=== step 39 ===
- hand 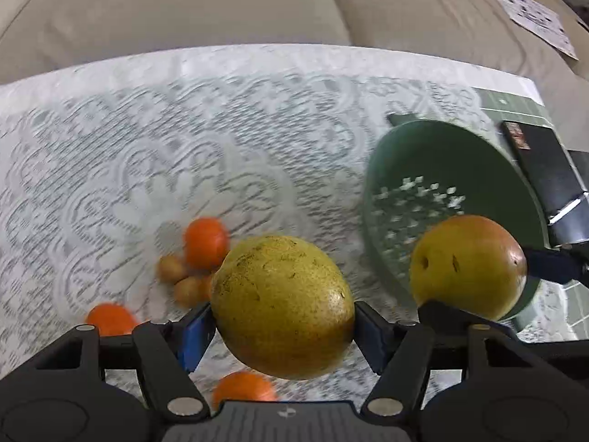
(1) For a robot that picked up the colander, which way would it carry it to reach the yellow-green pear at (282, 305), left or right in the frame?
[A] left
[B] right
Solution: [A]
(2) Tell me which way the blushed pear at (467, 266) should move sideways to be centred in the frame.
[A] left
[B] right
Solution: [A]
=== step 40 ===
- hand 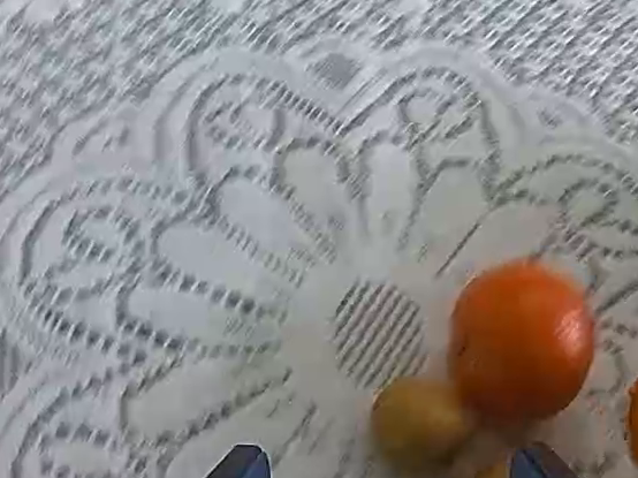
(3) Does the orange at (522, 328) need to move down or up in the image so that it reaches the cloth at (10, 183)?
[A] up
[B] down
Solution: [A]
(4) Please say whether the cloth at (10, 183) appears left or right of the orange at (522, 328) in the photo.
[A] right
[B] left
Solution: [B]
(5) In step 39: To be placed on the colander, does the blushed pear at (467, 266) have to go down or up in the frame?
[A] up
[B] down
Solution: [A]
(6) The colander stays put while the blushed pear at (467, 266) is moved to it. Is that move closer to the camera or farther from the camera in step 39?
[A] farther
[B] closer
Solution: [A]
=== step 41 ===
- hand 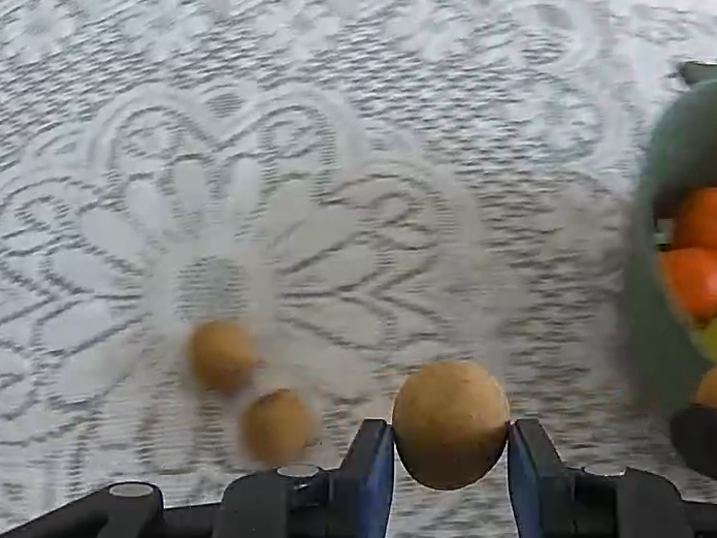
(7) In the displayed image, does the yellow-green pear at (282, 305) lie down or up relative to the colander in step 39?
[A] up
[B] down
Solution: [B]
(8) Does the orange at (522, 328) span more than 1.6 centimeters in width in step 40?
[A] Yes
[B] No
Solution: [A]
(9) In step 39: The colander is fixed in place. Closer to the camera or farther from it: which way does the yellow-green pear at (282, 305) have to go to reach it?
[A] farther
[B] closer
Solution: [A]
